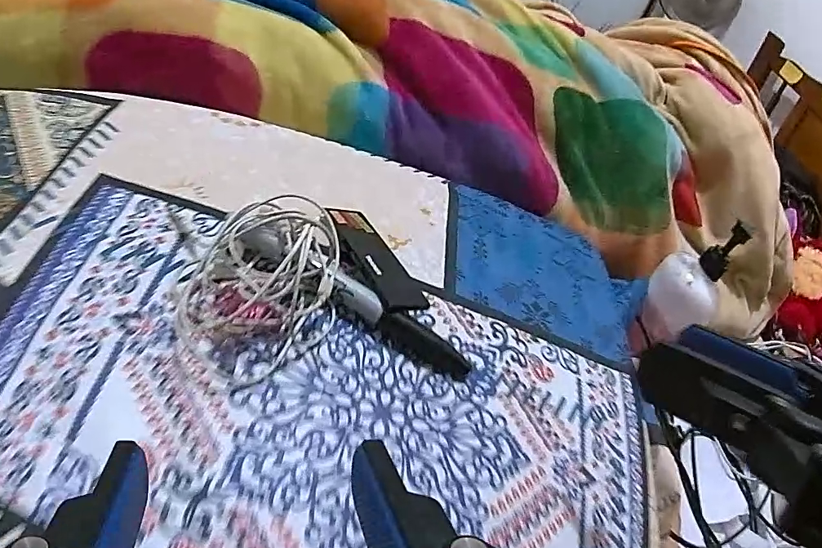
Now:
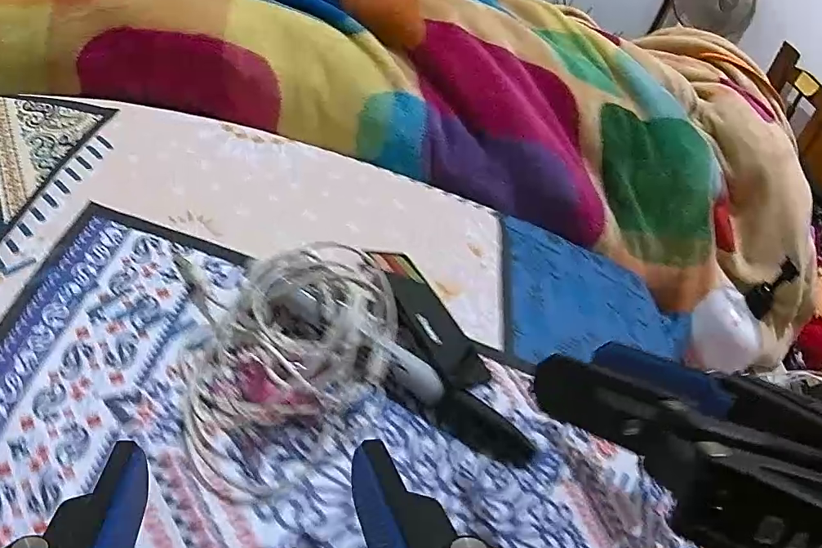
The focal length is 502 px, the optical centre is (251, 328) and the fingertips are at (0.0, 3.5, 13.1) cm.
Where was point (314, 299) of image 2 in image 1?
[277, 239]
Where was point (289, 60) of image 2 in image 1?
[268, 56]
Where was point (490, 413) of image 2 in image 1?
[430, 335]
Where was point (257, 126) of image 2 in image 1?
[240, 112]
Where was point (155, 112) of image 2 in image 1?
[153, 102]
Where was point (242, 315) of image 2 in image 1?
[220, 252]
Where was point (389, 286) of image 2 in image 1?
[336, 227]
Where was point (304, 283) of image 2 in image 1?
[269, 227]
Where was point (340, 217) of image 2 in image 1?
[307, 184]
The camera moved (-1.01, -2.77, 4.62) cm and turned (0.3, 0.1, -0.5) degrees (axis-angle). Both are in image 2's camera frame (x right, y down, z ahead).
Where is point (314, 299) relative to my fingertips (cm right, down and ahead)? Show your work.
Match in image 1: (277, 239)
Lens distortion: small
Without the rotation = (277, 239) rotated by (-0.3, -0.1, 0.5) degrees = (277, 242)
Parallax in y = 242 - 299 = -57 px
Pixels from centre = 242 - 328 = -86 px
Depth = (focal length * move down - pixels from centre * move ahead) / parallax = (502 * (-2.77) - (-86) * 4.62) / (-57) = (-1390.54 - (-397.32)) / (-57) = -993.22 / (-57) = 17.4 cm
Right of the camera = (x - centre x) * depth / focal length = (314 - 251) * 17.4 / 502 = 2.2 cm
Down from the camera = (y - centre y) * depth / focal length = (299 - 328) * 17.4 / 502 = -1.0 cm
Offset = (right, down, depth) - fingertips = (2.2, -1.0, 17.4) - (0.0, 3.5, 13.1) = (2.2, -4.5, 4.3) cm
Between the fingers? no
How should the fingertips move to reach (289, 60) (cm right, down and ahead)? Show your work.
Match in image 1: (268, 56)
Lens distortion: large, but it mostly cancels out here
Without the rotation = (268, 56) rotated by (-0.3, -0.1, 0.5) degrees = (269, 60)
Parallax in x = 269 - 289 = -20 px
Pixels from centre = 269 - 251 = 18 px
Depth = (focal length * move right - pixels from centre * move ahead) / parallax = (502 * (-1.01) - 18 * 4.62) / (-20) = (-507.02 - 83.16) / (-20) = -590.18 / (-20) = 29.5 cm
Right of the camera ~ 2.5 cm
Down from the camera ~ -17.5 cm
Offset = (right, down, depth) - fingertips = (2.5, -17.5, 29.5) - (0.0, 3.5, 13.1) = (2.5, -21.0, 16.4) cm
Between the fingers? no
